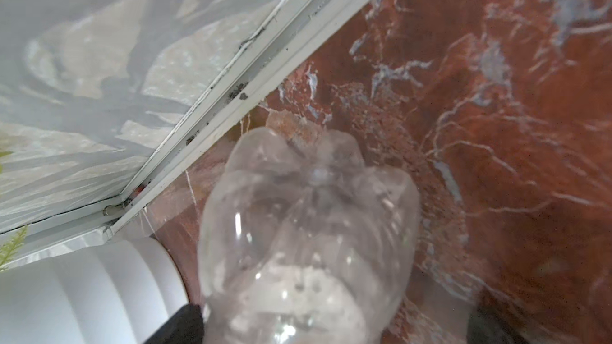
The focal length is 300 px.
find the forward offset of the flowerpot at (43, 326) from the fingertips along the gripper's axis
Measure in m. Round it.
0.05 m

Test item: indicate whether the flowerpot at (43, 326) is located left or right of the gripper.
Left

